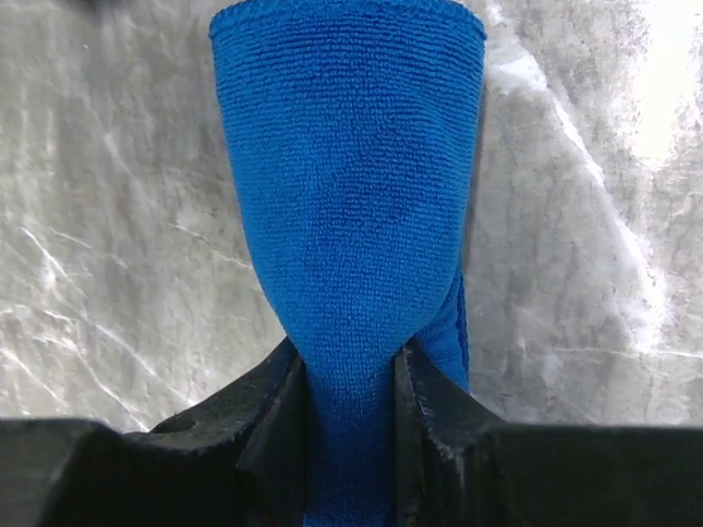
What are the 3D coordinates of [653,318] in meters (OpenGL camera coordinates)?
(0.087, -0.016, -0.139)

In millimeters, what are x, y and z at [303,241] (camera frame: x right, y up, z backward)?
(-10, 5, -108)

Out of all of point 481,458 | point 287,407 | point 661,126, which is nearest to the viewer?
point 481,458

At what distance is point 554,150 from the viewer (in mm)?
144

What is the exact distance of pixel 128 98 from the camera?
0.212 metres

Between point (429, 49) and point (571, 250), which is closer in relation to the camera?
point (429, 49)

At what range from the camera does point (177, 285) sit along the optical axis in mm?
214

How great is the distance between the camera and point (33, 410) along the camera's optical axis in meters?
0.270

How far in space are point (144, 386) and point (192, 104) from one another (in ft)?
0.422

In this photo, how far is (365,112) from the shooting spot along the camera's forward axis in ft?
0.336

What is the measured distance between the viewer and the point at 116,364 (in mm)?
238

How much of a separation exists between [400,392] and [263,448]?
0.031 meters

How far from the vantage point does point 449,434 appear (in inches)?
2.77

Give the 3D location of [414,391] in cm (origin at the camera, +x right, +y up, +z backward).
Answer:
(1.2, -2.4, -9.2)

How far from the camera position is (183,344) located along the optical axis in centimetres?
21.7

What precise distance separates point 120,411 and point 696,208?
0.249 meters

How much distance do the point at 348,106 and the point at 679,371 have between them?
12.0 centimetres

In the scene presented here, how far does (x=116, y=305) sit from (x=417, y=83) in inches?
7.32

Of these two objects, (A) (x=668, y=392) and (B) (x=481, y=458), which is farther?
(A) (x=668, y=392)

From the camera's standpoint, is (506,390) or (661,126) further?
(506,390)

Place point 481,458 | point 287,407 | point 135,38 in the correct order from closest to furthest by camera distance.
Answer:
point 481,458, point 287,407, point 135,38

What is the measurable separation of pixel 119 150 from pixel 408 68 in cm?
16.1

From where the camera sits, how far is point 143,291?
0.733 feet
